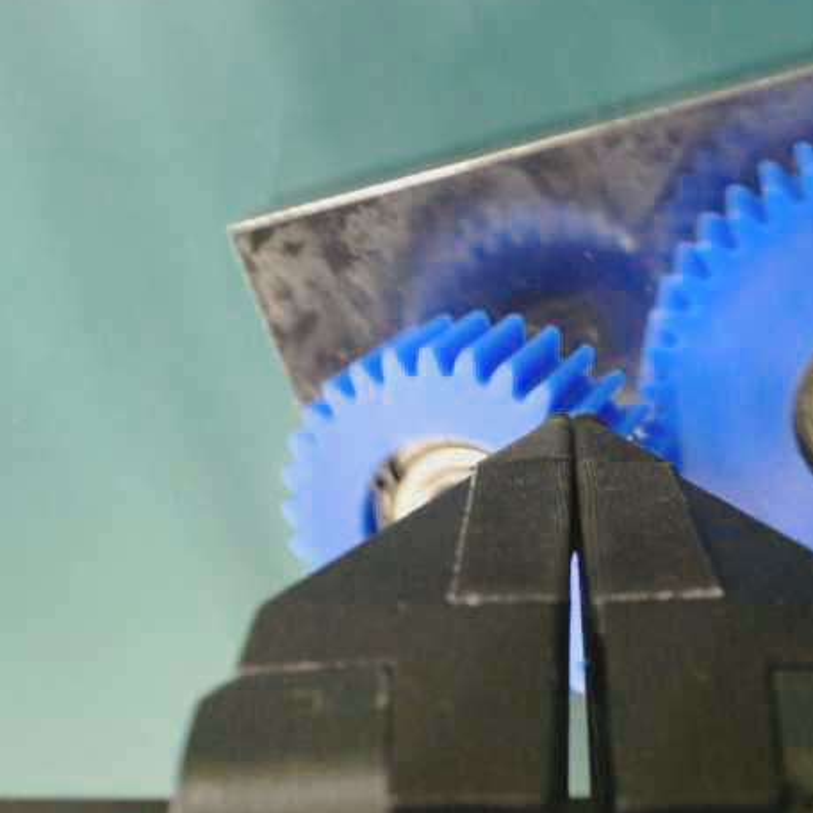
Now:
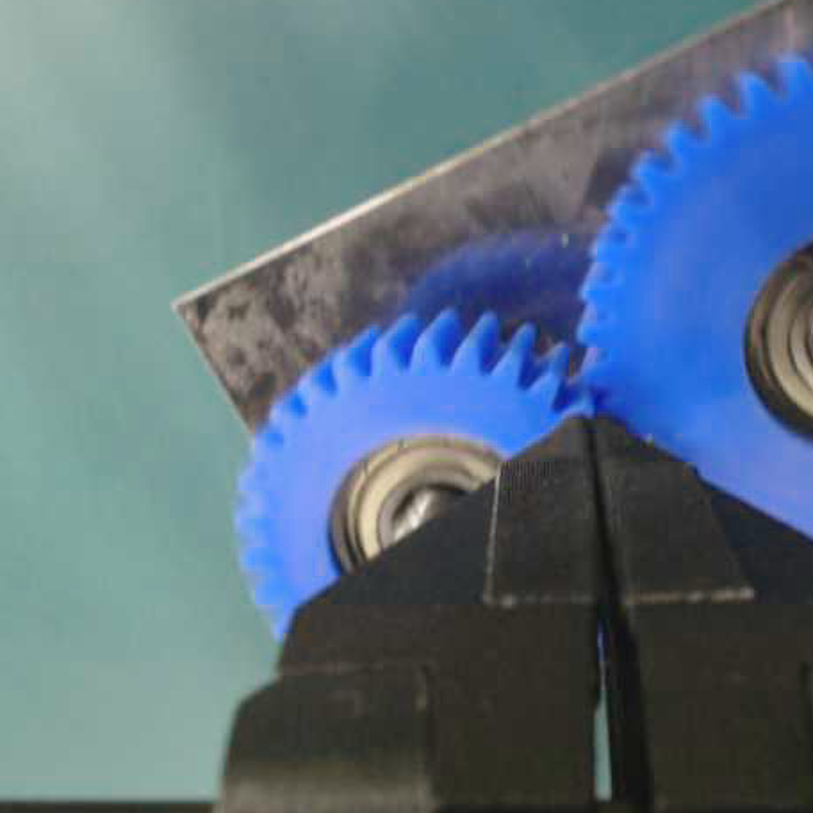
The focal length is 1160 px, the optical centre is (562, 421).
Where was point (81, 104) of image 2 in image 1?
[160, 6]
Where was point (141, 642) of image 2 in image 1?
[137, 532]
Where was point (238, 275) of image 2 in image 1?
[297, 214]
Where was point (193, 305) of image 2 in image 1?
[248, 234]
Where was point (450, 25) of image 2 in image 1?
[549, 1]
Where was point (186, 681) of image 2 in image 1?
[175, 575]
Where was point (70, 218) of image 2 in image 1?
[131, 117]
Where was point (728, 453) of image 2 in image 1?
[759, 490]
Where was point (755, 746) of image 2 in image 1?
on the gripper
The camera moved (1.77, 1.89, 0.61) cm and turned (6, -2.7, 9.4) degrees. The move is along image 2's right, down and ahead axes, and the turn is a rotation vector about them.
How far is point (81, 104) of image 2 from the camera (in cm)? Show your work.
Match in image 1: (160, 6)
Lens distortion: small
Without the rotation = (160, 6) rotated by (-6, 2.7, -9.4) degrees = (181, 206)
Disparity in y = 206 - 104 = 102 px
Pixels from centre = 206 - 421 = -215 px
Depth = (focal length · move down - pixels from centre · move ahead) / disparity = (1160 · 1.89 - (-215) · 0.61) / 102 = (2192.4 - (-131.15)) / 102 = 2323.55 / 102 = 22.8 cm
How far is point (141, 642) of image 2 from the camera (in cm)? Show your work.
Match in image 1: (137, 532)
Lens distortion: small
Without the rotation = (137, 532) rotated by (-6, 2.7, -9.4) degrees = (224, 717)
Disparity in x = 224 - 141 = 83 px
Pixels from centre = 224 - 562 = -338 px
Depth = (focal length · move right - pixels from centre · move ahead) / disparity = (1160 · 1.77 - (-338) · 0.61) / 83 = (2053.2 - (-206.18)) / 83 = 2259.38 / 83 = 27.2 cm
